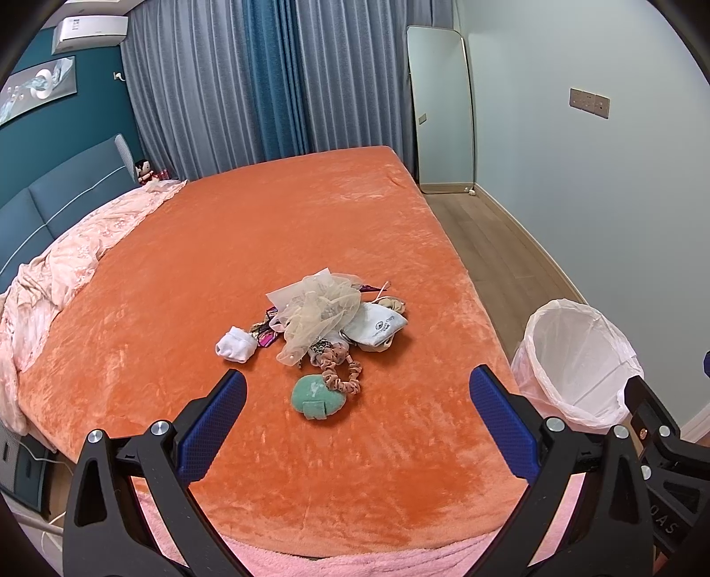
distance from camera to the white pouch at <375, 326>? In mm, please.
404
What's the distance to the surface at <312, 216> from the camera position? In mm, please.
801
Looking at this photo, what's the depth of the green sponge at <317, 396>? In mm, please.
323
